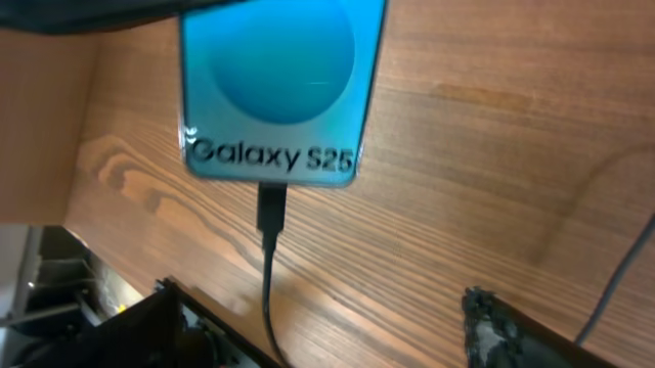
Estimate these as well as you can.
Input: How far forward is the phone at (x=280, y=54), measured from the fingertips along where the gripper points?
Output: Around 5.1 centimetres.
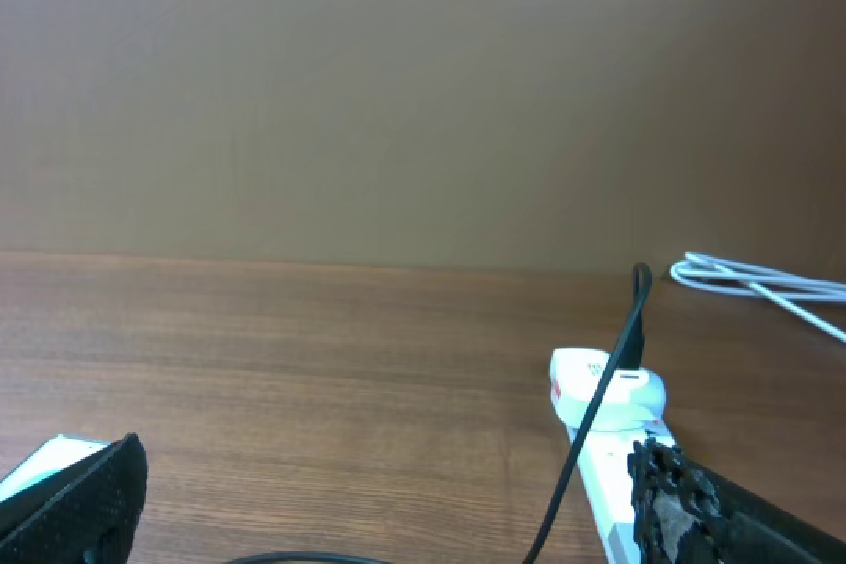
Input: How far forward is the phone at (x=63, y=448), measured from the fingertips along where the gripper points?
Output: Around 19.0 centimetres.
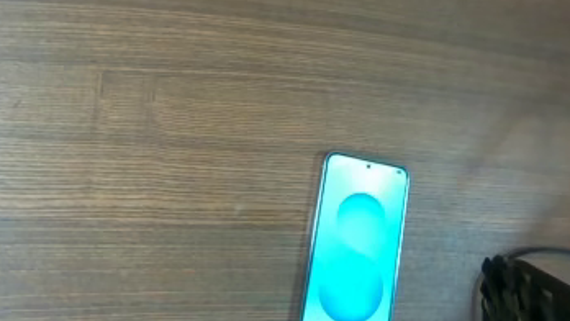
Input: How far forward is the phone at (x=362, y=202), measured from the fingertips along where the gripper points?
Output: Around 25.3 centimetres.
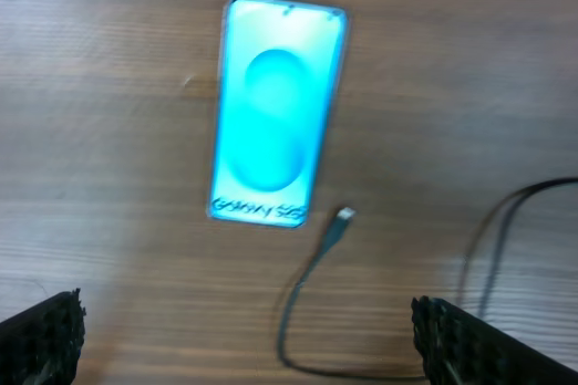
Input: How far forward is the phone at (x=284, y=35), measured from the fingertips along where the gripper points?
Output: Around 16.0 centimetres.
